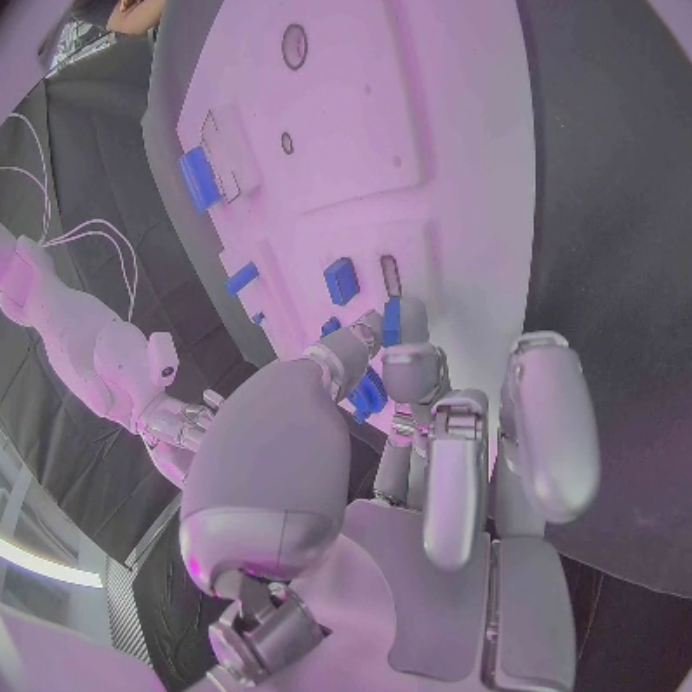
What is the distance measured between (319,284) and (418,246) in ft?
0.344

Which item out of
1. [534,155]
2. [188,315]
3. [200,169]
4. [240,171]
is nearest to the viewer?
[534,155]

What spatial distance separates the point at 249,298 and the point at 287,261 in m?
0.130

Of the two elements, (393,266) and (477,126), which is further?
(393,266)

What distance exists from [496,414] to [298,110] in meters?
0.208

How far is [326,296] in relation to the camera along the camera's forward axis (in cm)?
20.6

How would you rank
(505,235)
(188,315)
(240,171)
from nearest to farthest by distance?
(505,235) → (240,171) → (188,315)

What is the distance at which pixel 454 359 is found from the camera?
14.7 centimetres

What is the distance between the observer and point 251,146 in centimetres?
16.6

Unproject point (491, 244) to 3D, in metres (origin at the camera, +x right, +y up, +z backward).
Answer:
(0.068, 0.040, -0.096)

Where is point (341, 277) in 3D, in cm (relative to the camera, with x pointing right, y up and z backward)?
(-0.3, 3.6, -15.2)

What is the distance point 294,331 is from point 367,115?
0.209 meters

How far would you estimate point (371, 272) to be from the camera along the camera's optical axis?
0.482 feet

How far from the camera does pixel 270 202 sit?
0.191 m

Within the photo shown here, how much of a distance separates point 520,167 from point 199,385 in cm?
138.0

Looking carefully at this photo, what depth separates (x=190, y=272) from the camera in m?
1.007

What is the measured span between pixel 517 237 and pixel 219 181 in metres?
0.274

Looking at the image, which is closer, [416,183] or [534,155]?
[534,155]

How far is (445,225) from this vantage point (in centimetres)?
10.6

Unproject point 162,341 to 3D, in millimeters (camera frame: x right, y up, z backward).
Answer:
(-234, 8, -251)

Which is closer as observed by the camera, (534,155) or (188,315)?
(534,155)

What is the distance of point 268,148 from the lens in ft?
0.499

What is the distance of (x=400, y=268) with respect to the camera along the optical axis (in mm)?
131
